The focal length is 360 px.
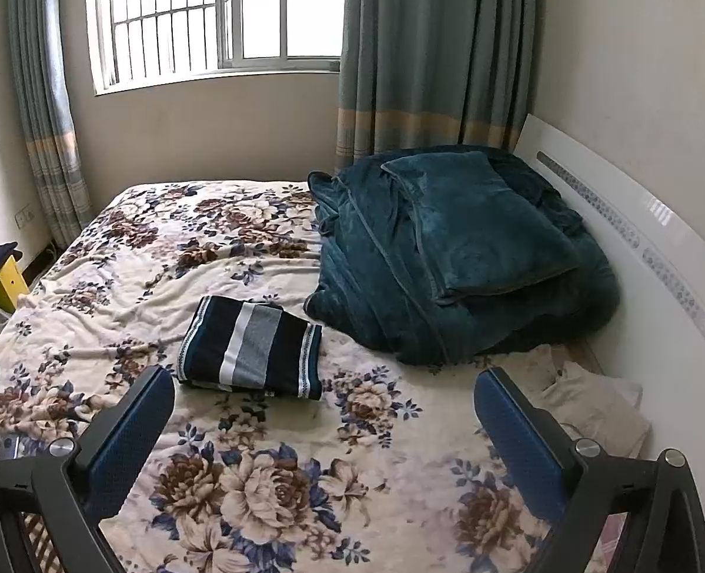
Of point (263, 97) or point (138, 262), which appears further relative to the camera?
point (263, 97)

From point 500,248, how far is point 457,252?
11.9 cm

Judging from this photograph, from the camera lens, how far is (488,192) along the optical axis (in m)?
1.071

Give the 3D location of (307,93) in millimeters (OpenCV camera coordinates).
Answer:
(-219, -982, 1658)

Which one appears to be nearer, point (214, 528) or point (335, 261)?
point (214, 528)

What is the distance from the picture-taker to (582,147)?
1.129m

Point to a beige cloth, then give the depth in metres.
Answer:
(591, 405), 0.755 metres

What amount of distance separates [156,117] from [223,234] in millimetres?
1047

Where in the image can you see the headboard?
(679, 266)

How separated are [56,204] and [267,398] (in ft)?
7.029

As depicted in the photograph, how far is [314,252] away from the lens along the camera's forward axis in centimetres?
127.2

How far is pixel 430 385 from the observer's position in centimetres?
89.0

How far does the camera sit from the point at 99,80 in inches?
60.90

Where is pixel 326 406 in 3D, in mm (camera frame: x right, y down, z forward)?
(-60, 285, 830)

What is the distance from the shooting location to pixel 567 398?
30.96 inches

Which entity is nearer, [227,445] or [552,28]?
[227,445]

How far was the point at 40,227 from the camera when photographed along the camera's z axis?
6.063ft

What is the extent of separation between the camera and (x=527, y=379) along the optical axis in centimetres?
90.6

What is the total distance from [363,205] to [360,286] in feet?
1.136

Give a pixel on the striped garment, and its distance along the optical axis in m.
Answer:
[253, 349], 0.844 m
